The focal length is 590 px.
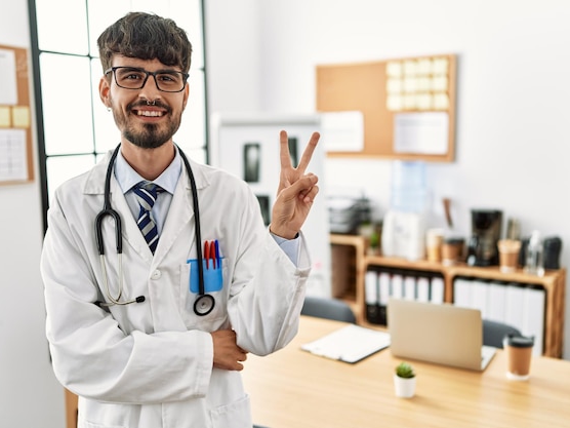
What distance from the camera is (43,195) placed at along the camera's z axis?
9.56 feet

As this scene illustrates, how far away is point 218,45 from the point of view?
4.19 m

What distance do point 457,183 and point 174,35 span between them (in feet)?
9.48

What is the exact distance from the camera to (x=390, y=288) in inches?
152

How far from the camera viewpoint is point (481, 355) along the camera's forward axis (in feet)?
6.85

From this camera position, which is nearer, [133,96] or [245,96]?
[133,96]

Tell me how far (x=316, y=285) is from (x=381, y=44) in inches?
67.3

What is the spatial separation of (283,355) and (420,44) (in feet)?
8.15

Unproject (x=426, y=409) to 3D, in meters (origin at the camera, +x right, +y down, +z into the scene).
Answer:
(0.45, 0.61, 1.86)

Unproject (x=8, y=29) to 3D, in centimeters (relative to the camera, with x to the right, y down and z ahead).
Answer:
(-128, -86, 272)

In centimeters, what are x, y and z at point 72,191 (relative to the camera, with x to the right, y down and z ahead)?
(-52, -6, 144)

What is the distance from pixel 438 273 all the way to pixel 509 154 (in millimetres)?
870

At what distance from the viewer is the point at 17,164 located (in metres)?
2.76

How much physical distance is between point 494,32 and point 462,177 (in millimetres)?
921

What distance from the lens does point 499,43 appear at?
12.0 ft

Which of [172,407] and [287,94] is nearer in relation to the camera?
[172,407]

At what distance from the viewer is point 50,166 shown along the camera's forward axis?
10.0 ft

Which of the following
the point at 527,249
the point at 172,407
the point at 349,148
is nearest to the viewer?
the point at 172,407

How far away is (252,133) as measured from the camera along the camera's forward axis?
12.5ft

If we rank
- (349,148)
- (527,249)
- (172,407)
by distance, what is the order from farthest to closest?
(349,148), (527,249), (172,407)

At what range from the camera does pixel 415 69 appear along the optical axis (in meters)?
3.92

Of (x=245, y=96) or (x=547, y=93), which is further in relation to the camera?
(x=245, y=96)

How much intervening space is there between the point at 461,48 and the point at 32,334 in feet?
9.95
